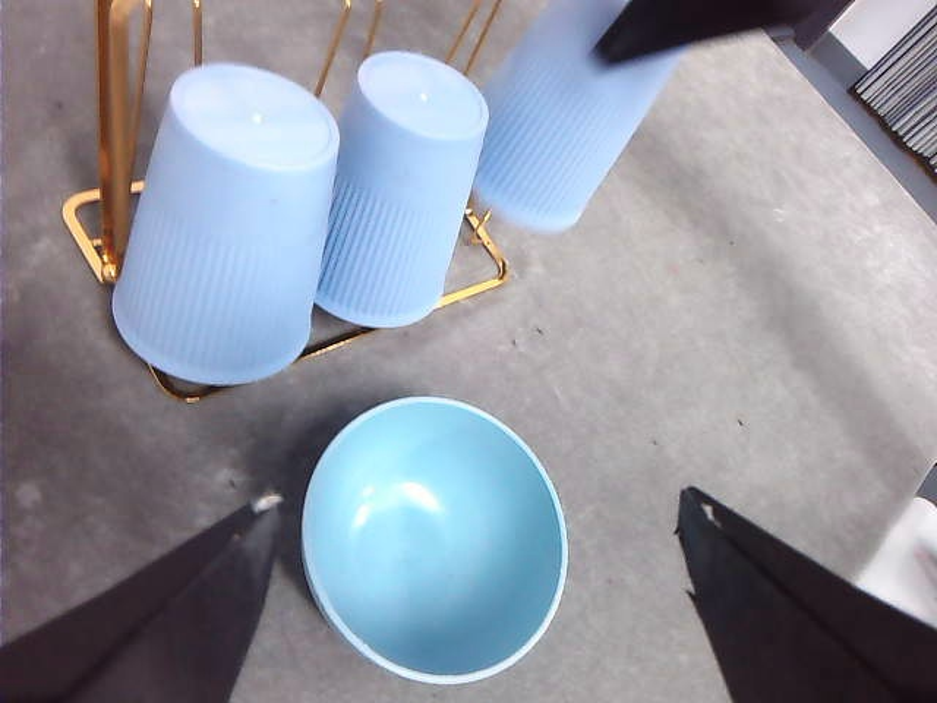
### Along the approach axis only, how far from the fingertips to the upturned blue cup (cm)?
roughly 21.8 cm

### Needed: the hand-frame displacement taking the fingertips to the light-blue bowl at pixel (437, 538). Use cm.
left by 2.2 cm, down by 13.0 cm and forward by 17.1 cm

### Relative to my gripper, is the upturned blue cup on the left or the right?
right

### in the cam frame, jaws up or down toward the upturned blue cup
up

